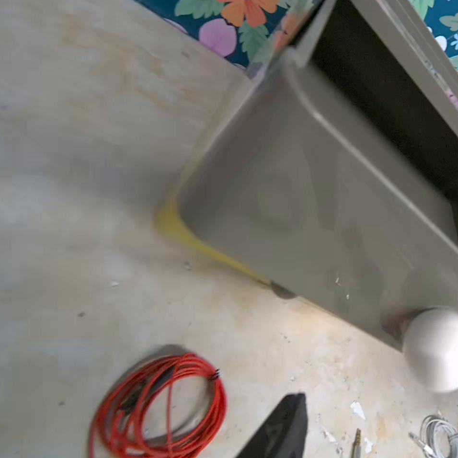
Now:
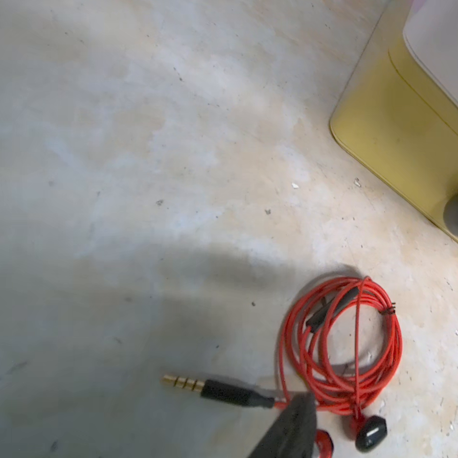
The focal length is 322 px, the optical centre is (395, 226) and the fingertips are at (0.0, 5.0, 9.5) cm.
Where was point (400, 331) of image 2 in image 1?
[225, 392]
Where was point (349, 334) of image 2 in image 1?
[170, 407]
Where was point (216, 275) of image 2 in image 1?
[18, 386]
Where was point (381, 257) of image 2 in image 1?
[210, 329]
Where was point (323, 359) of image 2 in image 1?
[137, 436]
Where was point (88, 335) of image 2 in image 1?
out of view
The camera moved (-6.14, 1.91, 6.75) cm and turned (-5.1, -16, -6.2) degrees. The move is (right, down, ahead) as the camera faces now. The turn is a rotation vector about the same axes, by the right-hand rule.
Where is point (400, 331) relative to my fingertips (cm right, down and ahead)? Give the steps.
Match in image 1: (225, 392)
Lens distortion: small
Without the rotation = (225, 392) rotated by (5.1, 16, 6.2) degrees = (319, 331)
Disparity in x = 319 − 400 = -81 px
Pixels from centre = 319 − 395 = -76 px
Depth = (focal length × move right − pixels from centre × move ahead) ÷ disparity = (322 × (-6.14) − (-76) × 6.75) ÷ (-81) = (-1977.08 − (-513)) ÷ (-81) = -1464.08 ÷ (-81) = 18.1 cm
Right of the camera ≈ 0.3 cm
Down from the camera ≈ 5.5 cm
Offset = (right, down, depth) − fingertips = (0.3, 5.5, 18.1) − (0.0, 5.0, 9.5) = (0.3, 0.5, 8.6) cm
Between the fingers? no
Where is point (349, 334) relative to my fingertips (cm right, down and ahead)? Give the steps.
Match in image 1: (170, 407)
Lens distortion: small
Without the rotation = (170, 407) rotated by (5.1, 16, 6.2) degrees = (277, 333)
Disparity in x = 277 − 349 = -72 px
Pixels from centre = 277 − 395 = -118 px
Depth = (focal length × move right − pixels from centre × move ahead) ÷ disparity = (322 × (-6.14) − (-118) × 6.75) ÷ (-72) = (-1977.08 − (-796.5)) ÷ (-72) = -1180.58 ÷ (-72) = 16.4 cm
Right of the camera ≈ -2.3 cm
Down from the camera ≈ 5.1 cm
Offset = (right, down, depth) − fingertips = (-2.3, 5.1, 16.4) − (0.0, 5.0, 9.5) = (-2.3, 0.1, 6.9) cm
Between the fingers? no
